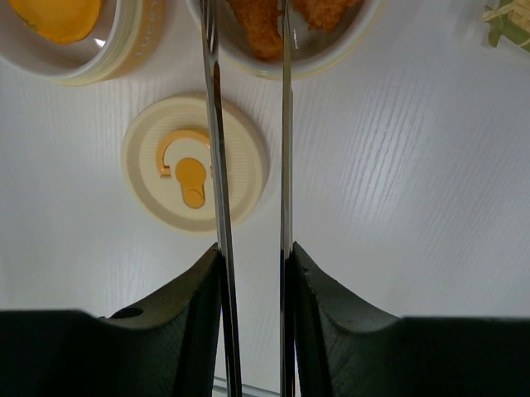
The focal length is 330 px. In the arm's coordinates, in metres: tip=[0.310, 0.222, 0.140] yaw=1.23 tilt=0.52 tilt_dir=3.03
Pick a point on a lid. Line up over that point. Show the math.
Lid: at (166, 160)
Where the gripper would land: (278, 171)
Gap right in the picture ~ -0.086 m
Gap up in the picture ~ 0.010 m
Picture right, in the arm's axes = (cos(yaw), sin(yaw)) = (cos(1.23), sin(1.23)) = (0.334, 0.942)
Picture up, in the arm's axes = (-sin(yaw), cos(yaw)) = (-0.942, 0.334)
Move = gap right * picture right + gap up * picture up = -0.086 * (0.334, 0.942) + 0.010 * (-0.942, 0.334) = (-0.038, -0.078) m
New position = tip + move = (0.310, 0.222) + (-0.038, -0.078) = (0.272, 0.144) m
Length of the move = sqrt((-0.038)**2 + (-0.078)**2) = 0.087 m
Lined up before moving (within 0.02 m)? 0.087 >= 0.02, so no
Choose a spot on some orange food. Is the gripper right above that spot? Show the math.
Orange food: at (63, 21)
Where the gripper would land: (278, 171)
Gap right in the picture ~ -0.134 m
Gap up in the picture ~ 0.104 m
Picture right, in the arm's axes = (cos(yaw), sin(yaw)) = (cos(1.23), sin(1.23)) = (0.334, 0.942)
Picture up, in the arm's axes = (-sin(yaw), cos(yaw)) = (-0.942, 0.334)
Move = gap right * picture right + gap up * picture up = -0.134 * (0.334, 0.942) + 0.104 * (-0.942, 0.334) = (-0.143, -0.091) m
New position = tip + move = (0.310, 0.222) + (-0.143, -0.091) = (0.167, 0.131) m
Length of the move = sqrt((-0.143)**2 + (-0.091)**2) = 0.169 m
Lined up (within 0.02 m)? 0.169 >= 0.02, so no
